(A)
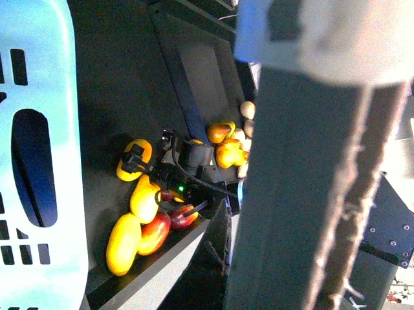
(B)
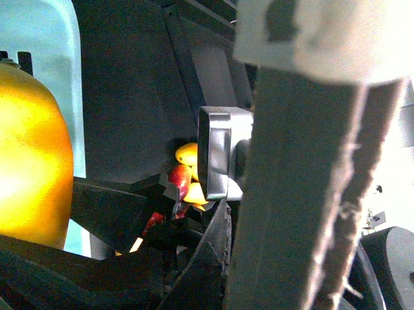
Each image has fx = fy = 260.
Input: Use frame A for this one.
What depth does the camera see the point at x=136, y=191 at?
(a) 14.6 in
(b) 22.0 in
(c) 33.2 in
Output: (b)
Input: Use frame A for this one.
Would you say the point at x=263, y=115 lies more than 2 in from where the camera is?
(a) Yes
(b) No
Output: (a)
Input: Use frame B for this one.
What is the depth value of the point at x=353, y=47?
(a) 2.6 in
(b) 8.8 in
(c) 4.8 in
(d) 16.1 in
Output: (a)
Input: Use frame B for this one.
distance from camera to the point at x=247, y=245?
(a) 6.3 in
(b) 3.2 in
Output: (b)
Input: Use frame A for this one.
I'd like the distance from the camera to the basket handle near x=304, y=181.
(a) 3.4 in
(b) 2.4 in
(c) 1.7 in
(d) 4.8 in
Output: (b)
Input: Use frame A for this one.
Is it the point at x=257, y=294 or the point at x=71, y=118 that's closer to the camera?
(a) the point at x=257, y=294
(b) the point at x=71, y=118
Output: (a)
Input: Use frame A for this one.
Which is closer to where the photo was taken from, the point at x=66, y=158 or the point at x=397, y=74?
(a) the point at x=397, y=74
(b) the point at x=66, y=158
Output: (a)
